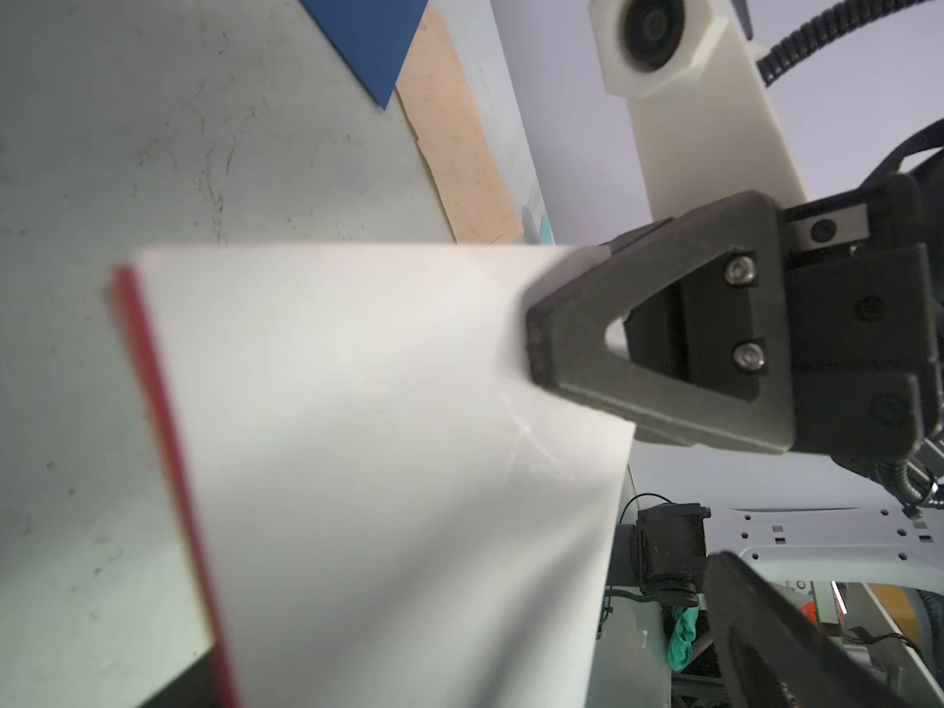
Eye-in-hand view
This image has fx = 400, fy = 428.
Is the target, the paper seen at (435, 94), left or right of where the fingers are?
left

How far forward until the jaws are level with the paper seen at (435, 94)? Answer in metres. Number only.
0.345

